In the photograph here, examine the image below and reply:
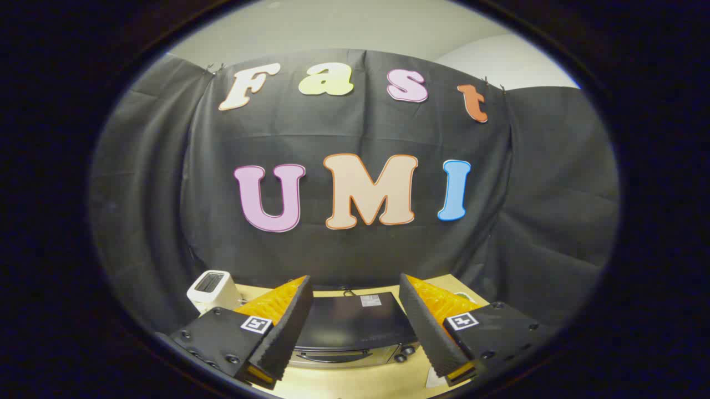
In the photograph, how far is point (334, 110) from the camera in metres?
0.590

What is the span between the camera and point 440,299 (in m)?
0.095

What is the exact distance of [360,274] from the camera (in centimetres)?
74.3

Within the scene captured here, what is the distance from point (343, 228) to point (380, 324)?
42.9cm

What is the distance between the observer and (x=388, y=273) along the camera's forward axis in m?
0.762

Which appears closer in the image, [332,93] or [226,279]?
[226,279]

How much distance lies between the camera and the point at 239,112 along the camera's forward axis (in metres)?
0.538

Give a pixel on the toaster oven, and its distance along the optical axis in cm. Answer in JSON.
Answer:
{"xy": [355, 327], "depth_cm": 31.1}

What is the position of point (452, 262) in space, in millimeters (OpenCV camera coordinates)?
(483, 330, 807)

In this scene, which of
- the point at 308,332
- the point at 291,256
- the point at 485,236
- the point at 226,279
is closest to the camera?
the point at 308,332

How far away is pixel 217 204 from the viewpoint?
0.602 metres

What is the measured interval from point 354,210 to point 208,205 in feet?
2.139

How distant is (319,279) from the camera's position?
2.388ft

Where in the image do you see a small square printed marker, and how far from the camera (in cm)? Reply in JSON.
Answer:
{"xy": [255, 324], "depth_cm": 5.9}

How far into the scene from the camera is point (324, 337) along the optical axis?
10.63 inches

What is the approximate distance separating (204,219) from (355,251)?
71.5 cm

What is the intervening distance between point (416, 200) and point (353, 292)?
21.08 inches

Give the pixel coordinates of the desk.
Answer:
(355, 382)

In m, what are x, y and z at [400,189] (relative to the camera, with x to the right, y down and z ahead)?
(0.158, -0.075, 0.675)

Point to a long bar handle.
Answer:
(333, 358)

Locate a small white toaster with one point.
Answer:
[212,288]

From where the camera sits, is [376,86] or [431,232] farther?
[431,232]
